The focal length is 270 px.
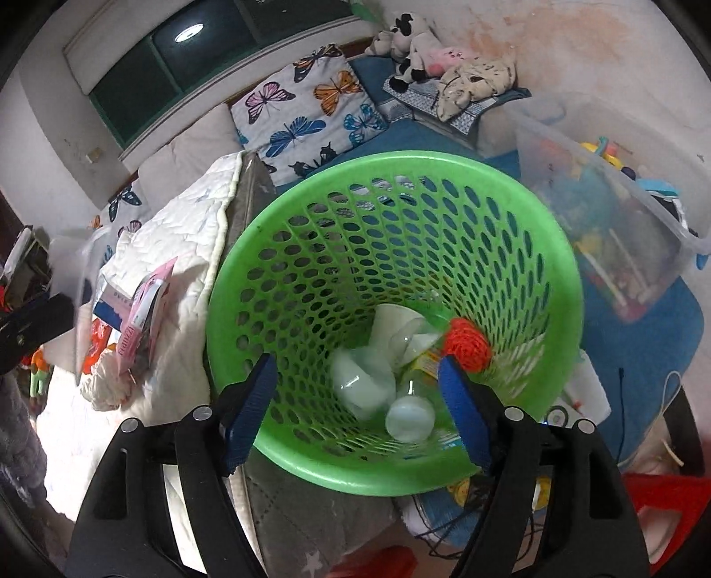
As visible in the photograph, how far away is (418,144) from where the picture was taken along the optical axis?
0.89 metres

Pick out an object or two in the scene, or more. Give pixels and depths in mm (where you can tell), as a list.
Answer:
- clear round cup [362,383]
- blue mat [658,347]
- red stool [667,511]
- red net [467,343]
- basket [311,249]: 292 mm

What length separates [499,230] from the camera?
21.3cm

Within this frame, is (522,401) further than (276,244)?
No

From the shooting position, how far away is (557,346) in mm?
117

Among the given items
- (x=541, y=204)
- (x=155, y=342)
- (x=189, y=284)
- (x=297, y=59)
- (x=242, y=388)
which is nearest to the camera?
(x=242, y=388)

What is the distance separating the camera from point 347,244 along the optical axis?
0.31m

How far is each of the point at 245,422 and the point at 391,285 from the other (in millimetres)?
317

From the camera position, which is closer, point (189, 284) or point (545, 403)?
point (545, 403)

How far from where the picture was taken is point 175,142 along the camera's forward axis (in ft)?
3.04

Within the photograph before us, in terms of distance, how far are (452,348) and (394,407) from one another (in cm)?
11.1

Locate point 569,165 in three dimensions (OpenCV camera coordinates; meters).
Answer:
(0.332, -0.190, 0.302)

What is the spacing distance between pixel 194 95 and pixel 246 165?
1.68 metres

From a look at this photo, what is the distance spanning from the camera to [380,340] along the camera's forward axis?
350 mm

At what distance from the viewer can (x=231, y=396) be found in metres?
0.08

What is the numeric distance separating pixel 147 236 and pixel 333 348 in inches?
18.31

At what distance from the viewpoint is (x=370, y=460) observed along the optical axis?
0.415ft

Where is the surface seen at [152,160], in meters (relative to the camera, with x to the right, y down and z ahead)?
(-0.995, -0.615, 0.945)
